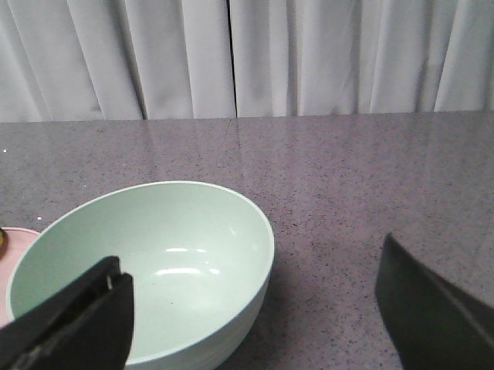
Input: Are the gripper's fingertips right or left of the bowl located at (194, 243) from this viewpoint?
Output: Right
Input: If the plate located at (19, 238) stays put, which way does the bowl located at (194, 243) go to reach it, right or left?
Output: Left
